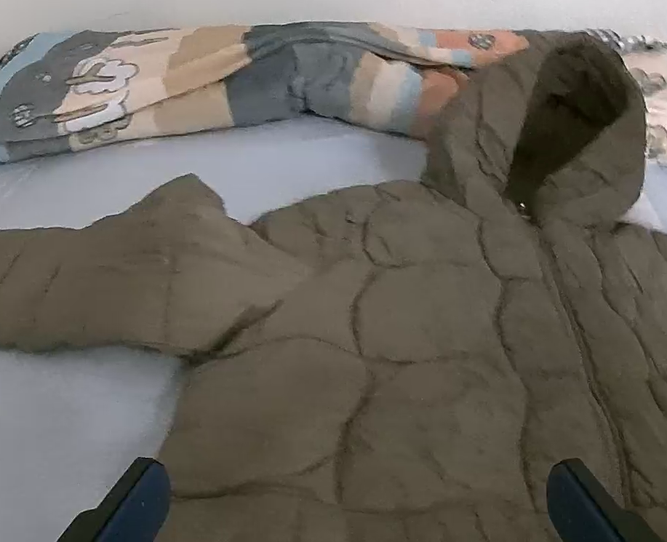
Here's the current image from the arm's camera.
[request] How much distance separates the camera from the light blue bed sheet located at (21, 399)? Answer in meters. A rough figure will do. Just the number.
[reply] 0.28
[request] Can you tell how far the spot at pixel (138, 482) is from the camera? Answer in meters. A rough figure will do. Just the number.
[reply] 0.09
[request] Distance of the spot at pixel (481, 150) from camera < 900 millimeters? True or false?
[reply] true
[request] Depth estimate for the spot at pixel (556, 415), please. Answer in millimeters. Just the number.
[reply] 234
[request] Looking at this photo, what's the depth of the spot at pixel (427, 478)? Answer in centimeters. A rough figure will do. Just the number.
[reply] 20
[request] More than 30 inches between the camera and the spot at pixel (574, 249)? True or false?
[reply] false
